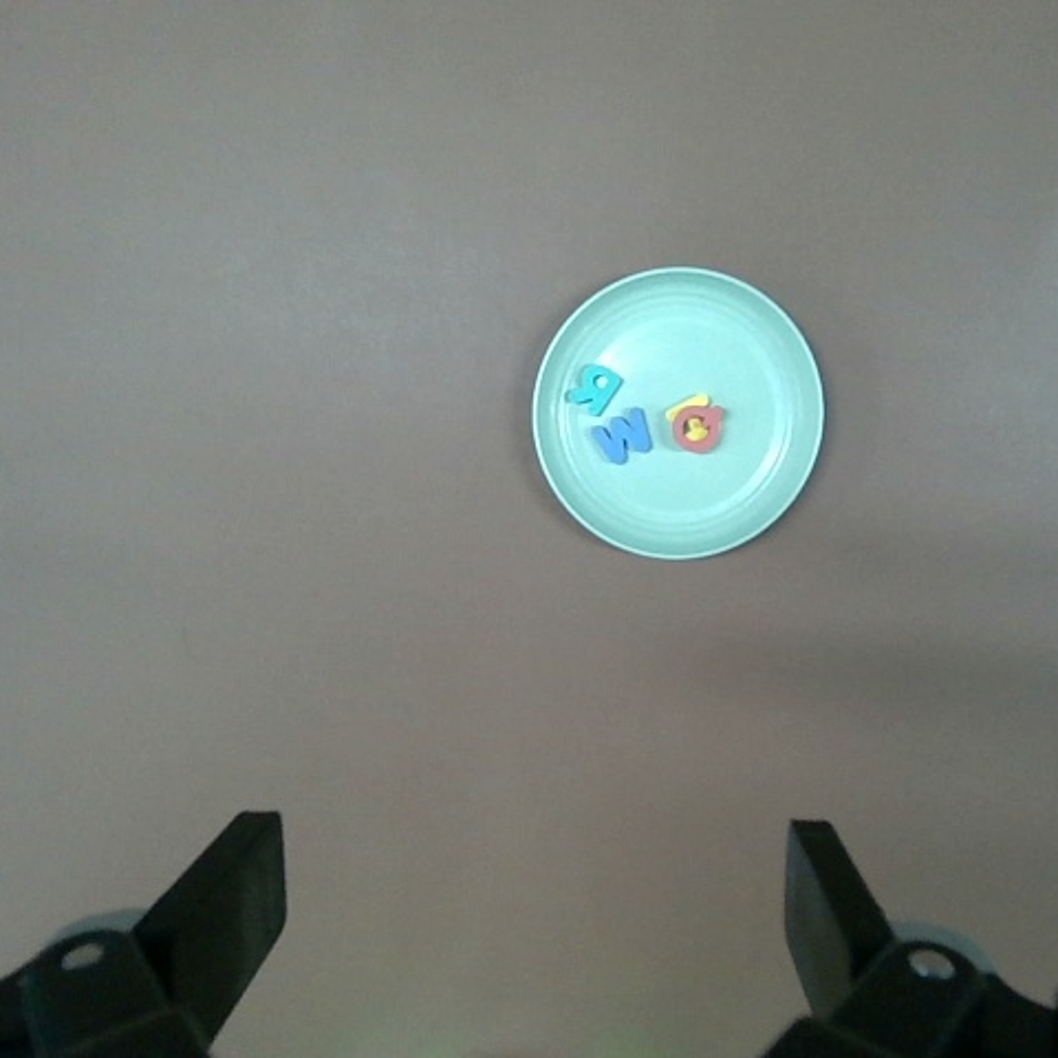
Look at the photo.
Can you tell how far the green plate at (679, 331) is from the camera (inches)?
23.7
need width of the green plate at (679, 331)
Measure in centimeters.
20.0
